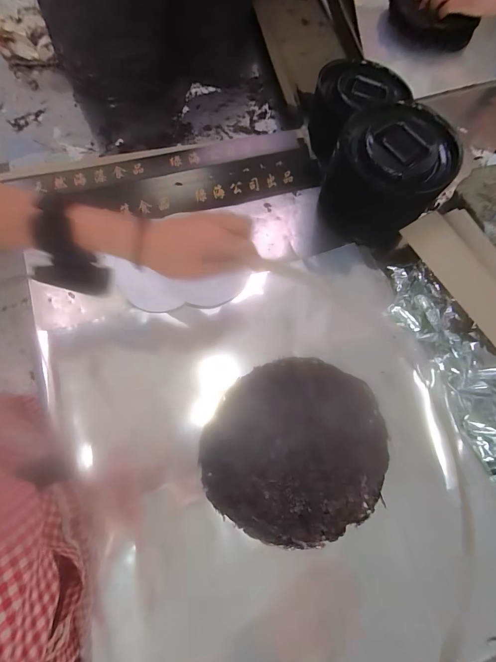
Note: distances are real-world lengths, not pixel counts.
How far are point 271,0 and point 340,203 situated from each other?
516 millimetres

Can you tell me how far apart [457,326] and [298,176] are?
0.341 metres

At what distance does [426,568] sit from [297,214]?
0.509m

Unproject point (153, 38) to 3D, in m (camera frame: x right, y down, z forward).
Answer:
(-0.160, -0.493, 0.524)

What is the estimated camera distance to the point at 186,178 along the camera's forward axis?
1.654 feet

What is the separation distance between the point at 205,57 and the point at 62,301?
0.511 meters

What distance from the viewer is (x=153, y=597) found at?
0.351 metres

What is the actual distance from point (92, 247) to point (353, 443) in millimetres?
349

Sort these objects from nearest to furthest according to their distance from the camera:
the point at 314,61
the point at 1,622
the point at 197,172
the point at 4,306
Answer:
the point at 1,622
the point at 4,306
the point at 197,172
the point at 314,61

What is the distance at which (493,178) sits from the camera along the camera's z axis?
50.3 cm

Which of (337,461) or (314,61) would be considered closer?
(337,461)

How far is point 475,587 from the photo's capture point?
34.4 cm

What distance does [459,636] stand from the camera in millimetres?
322

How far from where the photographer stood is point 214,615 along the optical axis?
1.135 feet

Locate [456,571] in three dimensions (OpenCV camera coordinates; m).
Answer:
(0.236, 0.272, 0.351)

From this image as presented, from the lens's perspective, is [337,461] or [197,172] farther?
[197,172]

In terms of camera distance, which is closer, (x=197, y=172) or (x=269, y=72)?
(x=197, y=172)

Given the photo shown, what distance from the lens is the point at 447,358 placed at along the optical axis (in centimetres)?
42.3

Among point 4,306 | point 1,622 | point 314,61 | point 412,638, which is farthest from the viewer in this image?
point 314,61

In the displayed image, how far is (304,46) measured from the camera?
0.607 meters

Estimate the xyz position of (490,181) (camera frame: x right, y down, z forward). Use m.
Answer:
(0.389, -0.240, 0.499)

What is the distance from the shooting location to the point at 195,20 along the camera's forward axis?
519 mm

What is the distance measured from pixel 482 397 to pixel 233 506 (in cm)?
33.8
